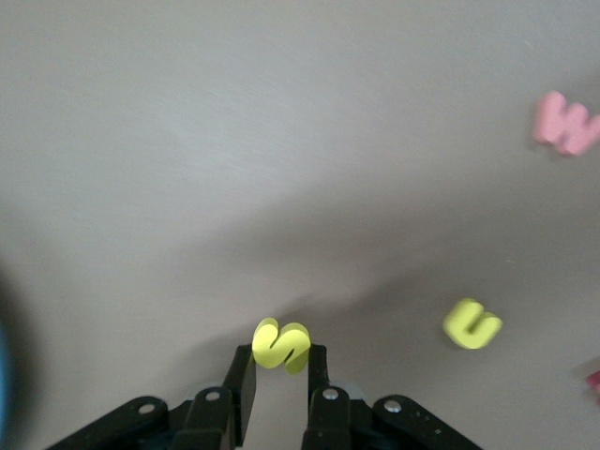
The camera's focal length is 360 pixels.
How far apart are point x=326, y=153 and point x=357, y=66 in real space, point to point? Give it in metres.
Roughly 0.047 meters in a straight line.
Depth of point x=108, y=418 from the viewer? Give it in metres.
About 0.104 meters.
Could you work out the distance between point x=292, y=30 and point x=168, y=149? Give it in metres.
Looks like 0.089 meters.
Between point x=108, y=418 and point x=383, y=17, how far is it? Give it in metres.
Best guess: 0.207 meters.
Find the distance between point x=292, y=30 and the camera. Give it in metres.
It's roughly 0.185 meters from the lens.
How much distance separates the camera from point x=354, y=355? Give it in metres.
It's about 0.207 meters away.
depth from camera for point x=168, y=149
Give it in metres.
0.190 meters from the camera.
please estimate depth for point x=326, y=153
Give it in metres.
0.193 meters or so.
